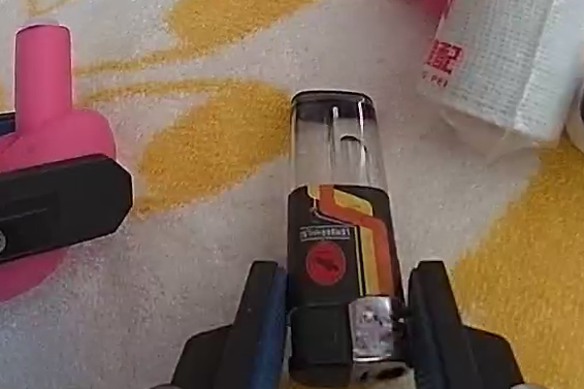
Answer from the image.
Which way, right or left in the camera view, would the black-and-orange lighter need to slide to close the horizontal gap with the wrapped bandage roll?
right
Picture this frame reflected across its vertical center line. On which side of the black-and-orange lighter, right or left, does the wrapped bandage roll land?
left
